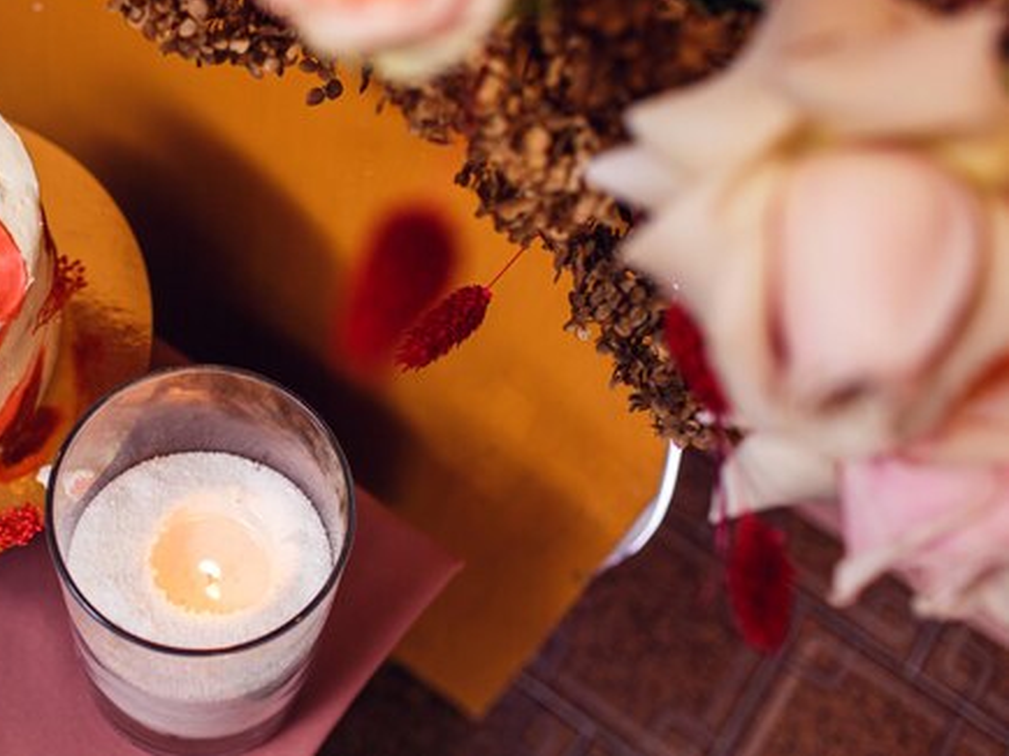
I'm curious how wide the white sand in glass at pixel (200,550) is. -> 10.2 cm
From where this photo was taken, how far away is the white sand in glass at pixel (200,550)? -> It's 80.6 cm away.
